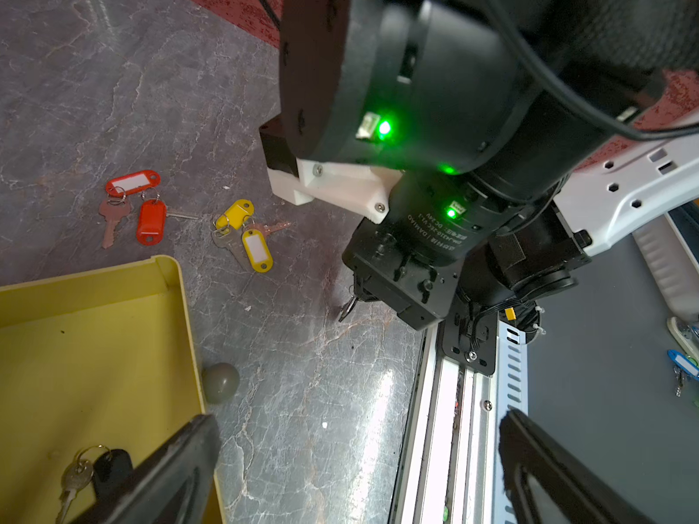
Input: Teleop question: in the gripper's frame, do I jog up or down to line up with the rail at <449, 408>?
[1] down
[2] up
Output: 1
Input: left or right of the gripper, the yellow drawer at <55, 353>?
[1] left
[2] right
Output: 1
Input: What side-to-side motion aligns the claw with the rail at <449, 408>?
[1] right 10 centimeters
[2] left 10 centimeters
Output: 1
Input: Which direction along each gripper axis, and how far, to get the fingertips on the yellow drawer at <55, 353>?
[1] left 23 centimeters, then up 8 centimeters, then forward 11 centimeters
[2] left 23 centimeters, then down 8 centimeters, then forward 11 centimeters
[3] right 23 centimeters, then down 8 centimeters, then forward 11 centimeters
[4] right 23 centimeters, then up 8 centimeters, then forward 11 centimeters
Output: 2
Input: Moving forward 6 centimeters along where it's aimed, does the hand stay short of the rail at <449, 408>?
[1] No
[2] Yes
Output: 2
